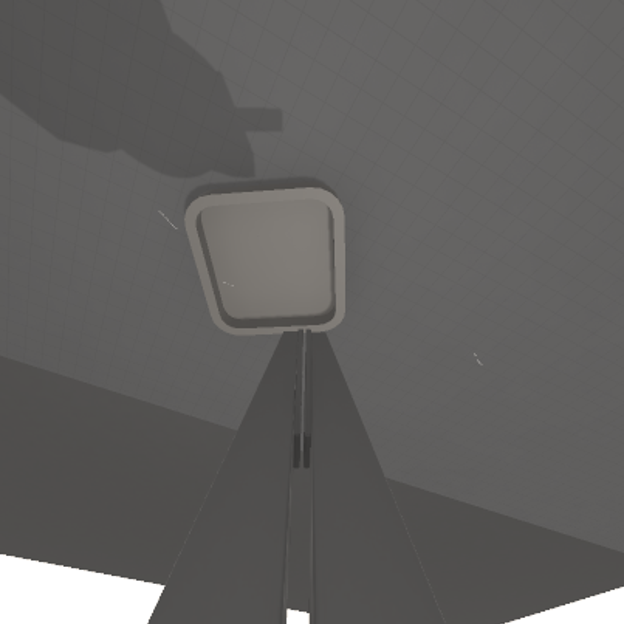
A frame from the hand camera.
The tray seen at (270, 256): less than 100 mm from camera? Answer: no
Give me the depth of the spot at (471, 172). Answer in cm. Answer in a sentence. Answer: Along the camera's viewing axis, the spot at (471, 172) is 17.9 cm out.
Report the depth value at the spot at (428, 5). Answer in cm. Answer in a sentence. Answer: Relative to the camera, the spot at (428, 5) sits at a depth of 13.0 cm.
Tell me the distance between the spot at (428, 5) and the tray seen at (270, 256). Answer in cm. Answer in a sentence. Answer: The vector from the spot at (428, 5) to the tray seen at (270, 256) has a length of 15.7 cm.
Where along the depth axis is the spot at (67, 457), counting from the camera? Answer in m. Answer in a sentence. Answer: Relative to the camera, the spot at (67, 457) sits at a depth of 2.065 m.
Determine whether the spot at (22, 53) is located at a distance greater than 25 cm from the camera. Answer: no
